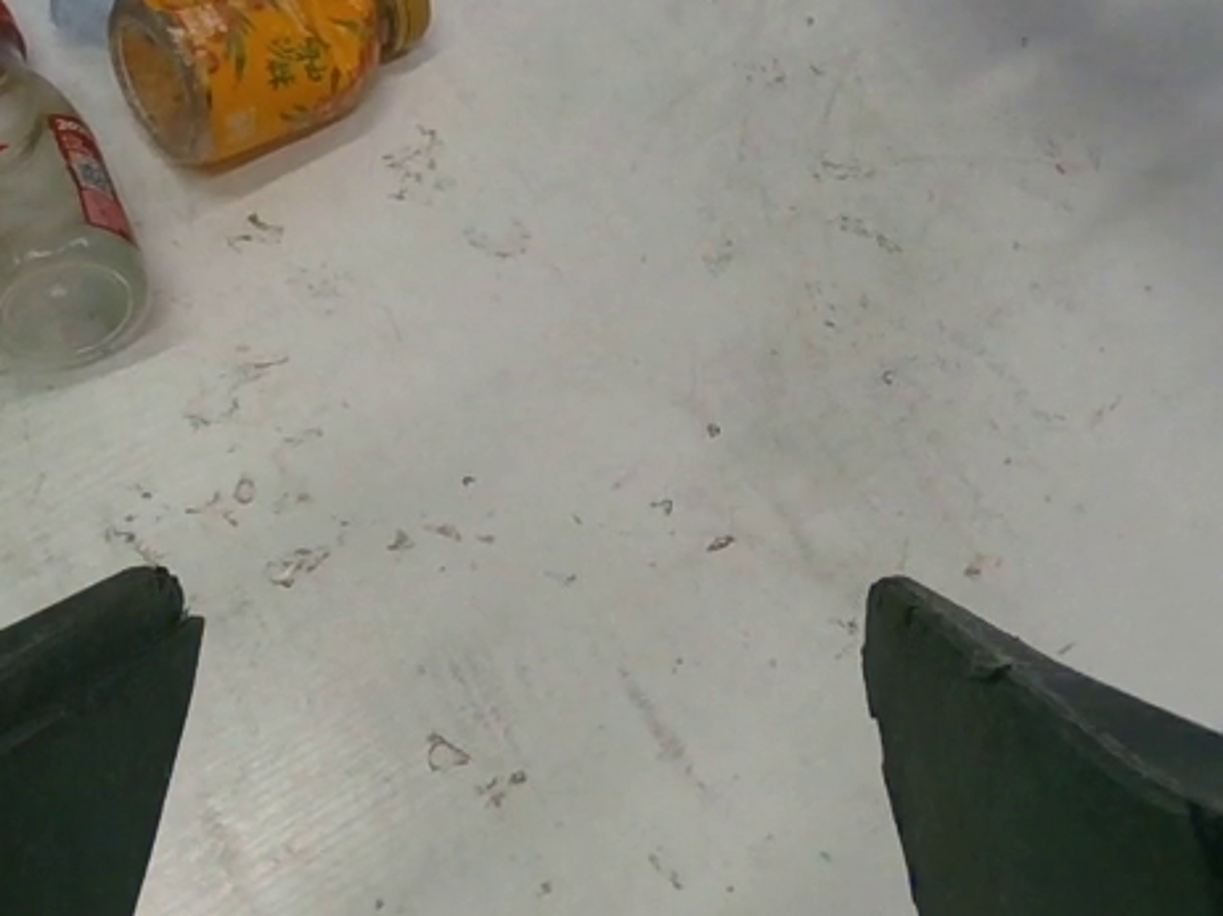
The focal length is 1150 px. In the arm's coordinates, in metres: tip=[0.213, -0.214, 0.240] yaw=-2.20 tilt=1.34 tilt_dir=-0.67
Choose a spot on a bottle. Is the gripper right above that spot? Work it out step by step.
Bottle: at (17, 199)
Where the gripper would land: (418, 840)
Gap right in the picture ≈ -0.142 m
Gap up in the picture ≈ 0.180 m
Picture right, in the arm's axes = (cos(yaw), sin(yaw)) = (cos(-2.20), sin(-2.20)) = (-0.589, -0.808)
Picture up, in the arm's axes = (-sin(yaw), cos(yaw)) = (0.808, -0.589)
Move = gap right × picture right + gap up × picture up = -0.142 × (-0.589, -0.808) + 0.180 × (0.808, -0.589) = (0.229, 0.009) m
New position = tip + move = (0.213, -0.214) + (0.229, 0.009) = (0.442, -0.205) m
Length of the move = √(0.229² + 0.009²) = 0.229 m
Lined up (within 0.02 m)? 0.229 ≥ 0.02, so no
